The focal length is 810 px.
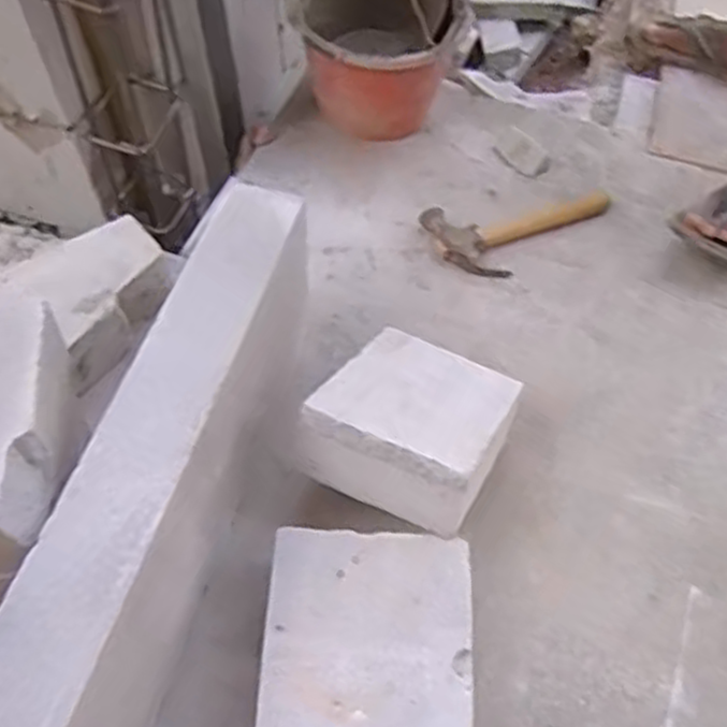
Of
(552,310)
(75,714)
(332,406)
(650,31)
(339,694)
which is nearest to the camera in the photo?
(75,714)

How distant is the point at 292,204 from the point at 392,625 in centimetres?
38.5

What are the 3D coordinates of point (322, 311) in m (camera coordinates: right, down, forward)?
(-0.046, -0.059, 0.937)

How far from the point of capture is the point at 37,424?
1.932 ft

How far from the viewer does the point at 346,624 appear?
0.642m

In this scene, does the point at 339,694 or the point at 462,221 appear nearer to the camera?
the point at 339,694

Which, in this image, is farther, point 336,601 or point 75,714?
point 336,601

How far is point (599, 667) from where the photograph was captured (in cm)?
70.2

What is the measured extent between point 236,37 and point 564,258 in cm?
54.2

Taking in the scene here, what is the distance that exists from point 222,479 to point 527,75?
1.269m

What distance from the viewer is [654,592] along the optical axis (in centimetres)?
74.0

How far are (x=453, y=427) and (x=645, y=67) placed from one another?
86.0cm

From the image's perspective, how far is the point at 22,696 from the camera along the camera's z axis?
0.487 m

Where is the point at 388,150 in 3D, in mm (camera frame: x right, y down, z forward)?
(35, -288, 1110)

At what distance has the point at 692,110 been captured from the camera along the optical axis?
1172mm

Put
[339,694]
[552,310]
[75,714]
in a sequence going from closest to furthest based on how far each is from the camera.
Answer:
[75,714] → [339,694] → [552,310]

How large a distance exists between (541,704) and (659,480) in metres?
0.276

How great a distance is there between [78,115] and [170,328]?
0.425 m

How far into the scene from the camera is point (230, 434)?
2.249 feet

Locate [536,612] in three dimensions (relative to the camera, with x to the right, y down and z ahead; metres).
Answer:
(0.160, 0.230, 0.728)

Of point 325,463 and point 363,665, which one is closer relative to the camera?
point 363,665

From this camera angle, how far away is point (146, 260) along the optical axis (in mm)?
890

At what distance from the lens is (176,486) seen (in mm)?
585
